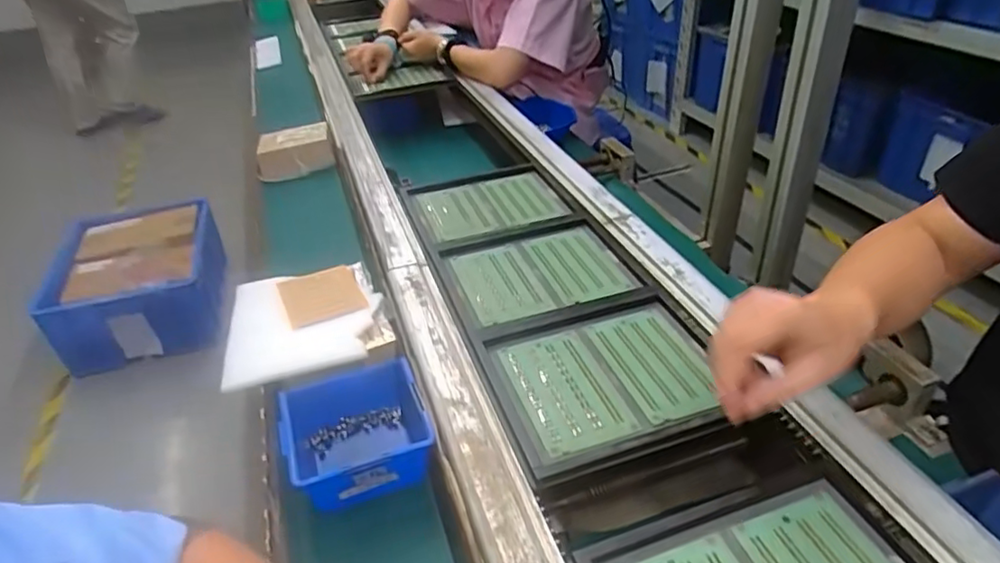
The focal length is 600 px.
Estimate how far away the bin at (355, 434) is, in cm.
55.6
